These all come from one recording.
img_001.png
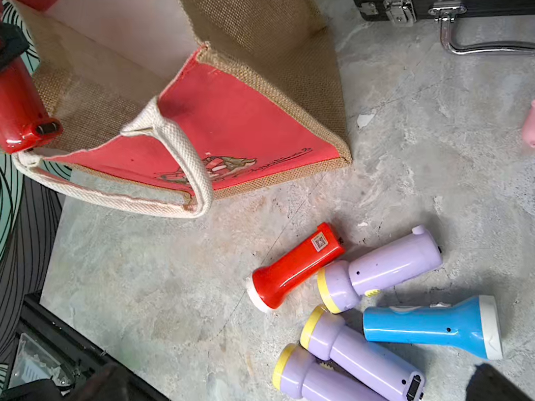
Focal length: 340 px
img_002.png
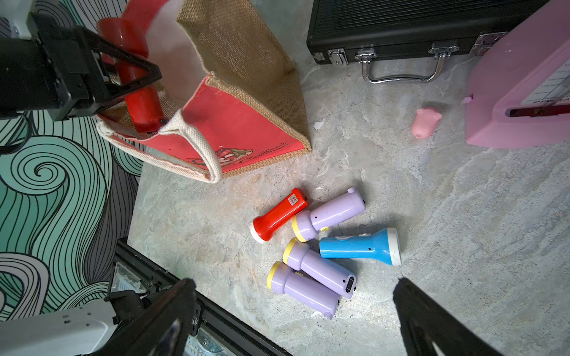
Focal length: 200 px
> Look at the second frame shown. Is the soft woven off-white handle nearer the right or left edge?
left
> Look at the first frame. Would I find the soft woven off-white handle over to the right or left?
left
